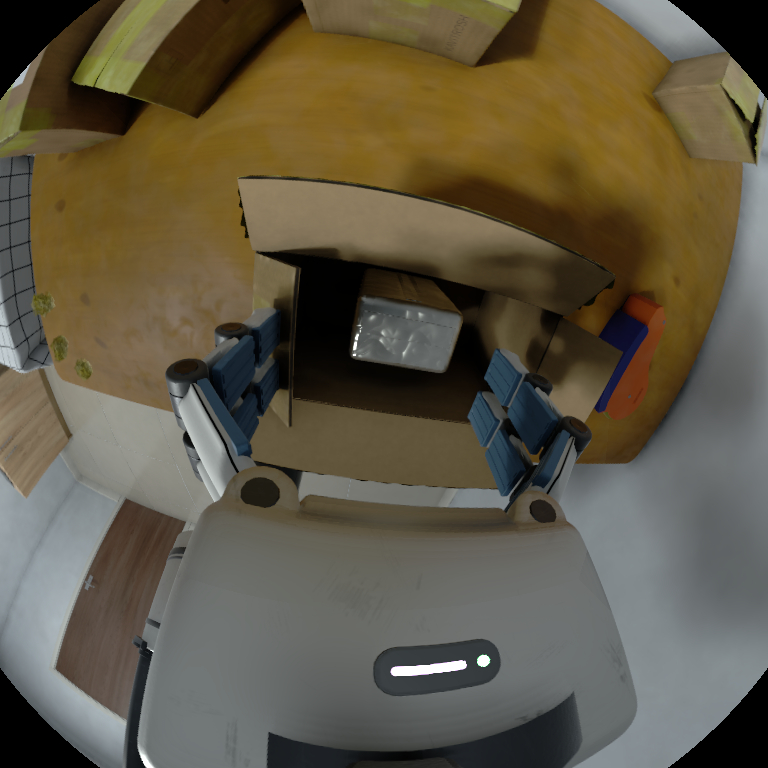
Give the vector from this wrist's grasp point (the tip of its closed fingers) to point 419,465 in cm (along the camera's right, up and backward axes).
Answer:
(2.5, -6.4, -4.8)

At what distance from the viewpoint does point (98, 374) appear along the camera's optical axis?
0.338m

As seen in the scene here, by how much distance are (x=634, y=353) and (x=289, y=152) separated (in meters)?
0.466

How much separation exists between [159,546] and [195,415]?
112.17 inches

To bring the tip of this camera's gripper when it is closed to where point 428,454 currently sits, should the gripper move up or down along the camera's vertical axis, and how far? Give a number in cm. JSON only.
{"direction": "down", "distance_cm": 5.6}

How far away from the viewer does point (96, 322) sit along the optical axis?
0.288 meters

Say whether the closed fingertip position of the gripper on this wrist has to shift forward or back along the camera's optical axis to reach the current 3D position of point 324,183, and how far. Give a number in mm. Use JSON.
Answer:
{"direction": "back", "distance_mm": 52}

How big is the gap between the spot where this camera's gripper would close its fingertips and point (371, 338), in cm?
5.3

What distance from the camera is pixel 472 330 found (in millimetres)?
317

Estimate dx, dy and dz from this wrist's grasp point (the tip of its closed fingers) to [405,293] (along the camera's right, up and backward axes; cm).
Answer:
(1.5, 5.9, -5.1)

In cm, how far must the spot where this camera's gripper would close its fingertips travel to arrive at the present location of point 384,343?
5.3

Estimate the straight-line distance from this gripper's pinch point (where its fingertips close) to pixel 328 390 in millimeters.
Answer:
71

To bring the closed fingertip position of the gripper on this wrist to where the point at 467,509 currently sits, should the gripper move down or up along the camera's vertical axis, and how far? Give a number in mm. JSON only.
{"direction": "down", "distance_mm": 35}

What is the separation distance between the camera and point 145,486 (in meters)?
1.740

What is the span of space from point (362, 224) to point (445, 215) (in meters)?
0.038

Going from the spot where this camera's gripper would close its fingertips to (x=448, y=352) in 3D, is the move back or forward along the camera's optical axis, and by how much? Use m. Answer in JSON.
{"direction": "forward", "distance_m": 0.053}

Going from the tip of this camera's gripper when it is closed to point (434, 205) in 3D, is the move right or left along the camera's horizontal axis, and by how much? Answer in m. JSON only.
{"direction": "right", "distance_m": 0.021}

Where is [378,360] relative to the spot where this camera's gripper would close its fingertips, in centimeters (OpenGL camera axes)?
(-0.4, 1.0, -5.6)

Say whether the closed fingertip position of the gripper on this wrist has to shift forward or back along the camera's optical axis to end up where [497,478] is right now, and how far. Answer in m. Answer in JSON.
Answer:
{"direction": "back", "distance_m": 0.025}

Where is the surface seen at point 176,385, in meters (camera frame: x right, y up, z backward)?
(-0.062, 0.000, -0.070)
